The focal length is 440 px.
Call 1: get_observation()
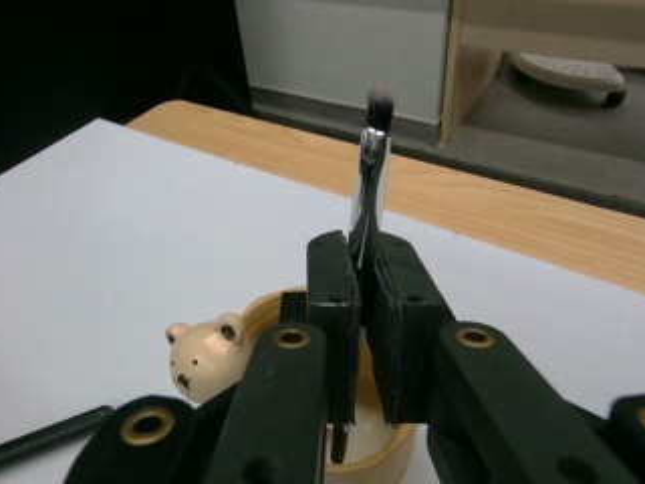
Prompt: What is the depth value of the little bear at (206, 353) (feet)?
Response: 0.4 feet

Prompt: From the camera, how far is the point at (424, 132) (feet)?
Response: 4.7 feet

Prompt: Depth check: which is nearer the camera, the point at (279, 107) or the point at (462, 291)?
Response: The point at (462, 291)

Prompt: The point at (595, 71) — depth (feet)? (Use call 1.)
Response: 4.9 feet

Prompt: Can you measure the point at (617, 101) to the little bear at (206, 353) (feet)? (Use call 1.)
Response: 5.9 feet

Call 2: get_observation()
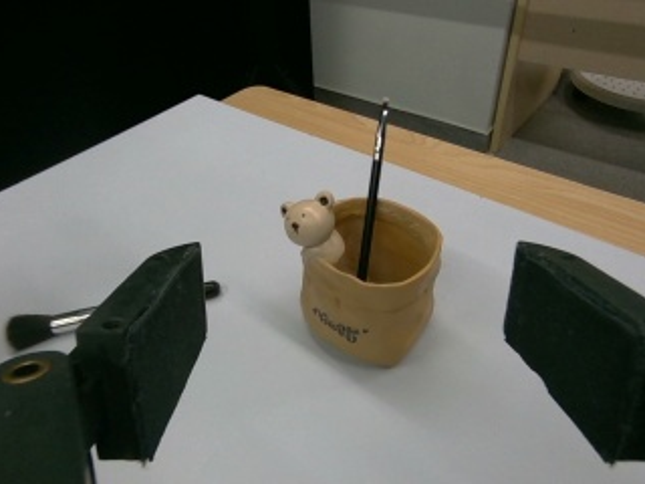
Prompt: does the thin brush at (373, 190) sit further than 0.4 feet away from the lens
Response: Yes

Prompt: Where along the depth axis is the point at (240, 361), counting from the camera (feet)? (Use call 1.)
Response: 0.4 feet

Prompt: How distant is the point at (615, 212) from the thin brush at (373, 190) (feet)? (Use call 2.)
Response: 0.8 feet

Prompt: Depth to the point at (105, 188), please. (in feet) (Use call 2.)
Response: 1.4 feet

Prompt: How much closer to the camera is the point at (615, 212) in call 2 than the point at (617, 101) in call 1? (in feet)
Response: 3.7 feet

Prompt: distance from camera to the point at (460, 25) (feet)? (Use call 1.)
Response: 4.0 feet

